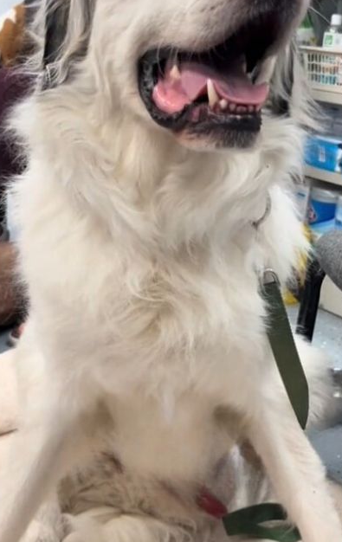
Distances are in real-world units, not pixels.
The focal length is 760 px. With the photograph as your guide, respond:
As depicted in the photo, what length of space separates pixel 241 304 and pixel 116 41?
0.38 metres

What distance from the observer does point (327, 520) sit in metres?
1.04

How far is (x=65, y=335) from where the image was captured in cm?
101

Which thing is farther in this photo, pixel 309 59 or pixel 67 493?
pixel 309 59

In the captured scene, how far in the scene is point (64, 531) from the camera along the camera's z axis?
1.21 m

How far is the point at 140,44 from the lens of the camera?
3.09 ft

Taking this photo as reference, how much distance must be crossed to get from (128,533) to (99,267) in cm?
45

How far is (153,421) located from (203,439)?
0.09m

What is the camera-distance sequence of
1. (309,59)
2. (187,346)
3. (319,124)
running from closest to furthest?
(187,346) < (319,124) < (309,59)

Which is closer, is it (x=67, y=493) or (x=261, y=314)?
(x=261, y=314)

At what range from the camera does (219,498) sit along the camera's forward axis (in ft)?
4.23

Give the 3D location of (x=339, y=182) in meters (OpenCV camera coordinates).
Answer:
(0.55, -0.29, 2.44)

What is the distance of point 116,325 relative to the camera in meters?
0.98

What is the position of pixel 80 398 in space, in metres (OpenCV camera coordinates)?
(-0.12, 0.17, 1.05)

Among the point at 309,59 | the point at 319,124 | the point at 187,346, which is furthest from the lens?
the point at 309,59

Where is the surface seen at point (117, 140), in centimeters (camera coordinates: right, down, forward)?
(-7, -17, 99)

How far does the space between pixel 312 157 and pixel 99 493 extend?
5.29 feet

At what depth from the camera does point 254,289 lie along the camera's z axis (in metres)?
1.02

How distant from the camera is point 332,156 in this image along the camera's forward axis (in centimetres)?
248

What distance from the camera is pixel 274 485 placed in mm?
1107

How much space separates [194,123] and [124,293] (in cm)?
24

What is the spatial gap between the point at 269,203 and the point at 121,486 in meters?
0.52
